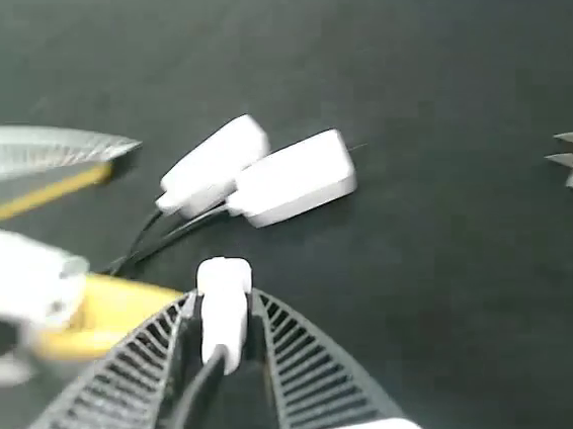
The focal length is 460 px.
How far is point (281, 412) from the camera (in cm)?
8.3
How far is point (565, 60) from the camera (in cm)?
22.8
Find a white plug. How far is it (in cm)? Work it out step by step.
Location: (223, 281)
Endpoints: (200, 315), (248, 315)
Apparent size = 248 - 200 = 48 px
Physical size ~ 1.2 cm
Depth = focal length * physical size / apparent size = 460 * 1.2 / 48 = 11.5 cm
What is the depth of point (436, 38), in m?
0.253
